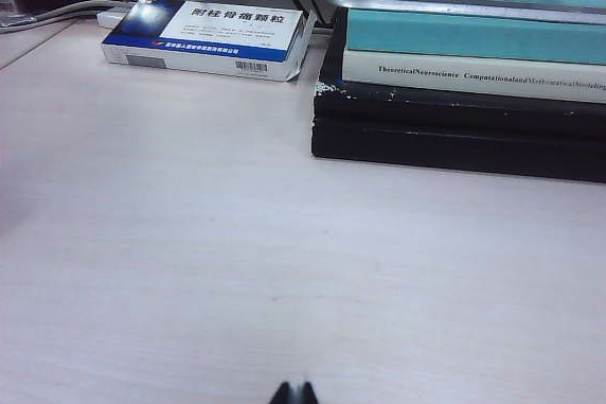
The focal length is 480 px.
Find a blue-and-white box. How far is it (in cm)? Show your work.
Location: (241, 40)
Opposite edges: (115, 27), (306, 47)
Size in the image = sqrt((306 - 115)^2 + (47 - 27)^2) = 192 px
Actual size: about 19.5 cm
Depth = focal length * actual size / size in the image = 480 * 19.5 / 192 = 48.8 cm
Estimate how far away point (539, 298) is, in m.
0.27
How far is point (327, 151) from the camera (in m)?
0.37
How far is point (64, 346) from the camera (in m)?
0.23
